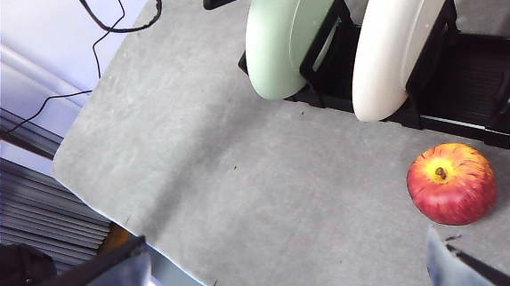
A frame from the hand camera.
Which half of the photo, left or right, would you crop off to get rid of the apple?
right
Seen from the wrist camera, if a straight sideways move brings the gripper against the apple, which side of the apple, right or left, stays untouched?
right
